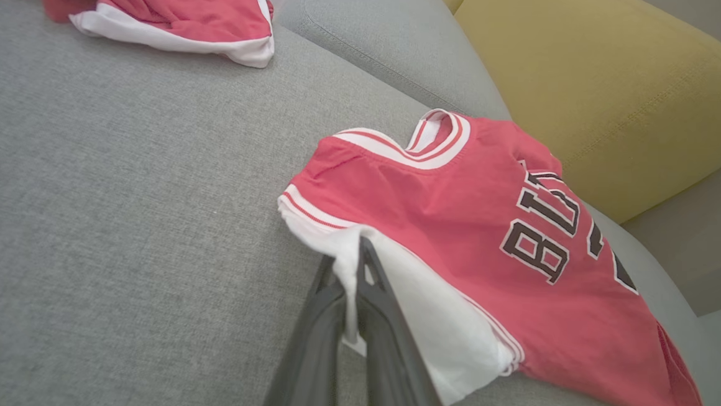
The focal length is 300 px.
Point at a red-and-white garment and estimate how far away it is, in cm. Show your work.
Pixel: (188, 17)
Opposite edges: (74, 25), (270, 25)
Apparent size = 270 − 74 = 196 px
Physical size ≈ 14.7 cm
Distance = focal length × physical size ÷ apparent size = 300 × 14.7 ÷ 196 = 22.5 cm
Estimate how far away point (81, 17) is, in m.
0.175
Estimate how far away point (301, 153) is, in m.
0.210
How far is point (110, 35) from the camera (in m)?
0.181
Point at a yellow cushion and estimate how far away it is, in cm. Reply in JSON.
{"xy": [621, 84], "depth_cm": 55.7}
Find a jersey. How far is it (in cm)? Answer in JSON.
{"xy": [463, 194], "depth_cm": 19.7}
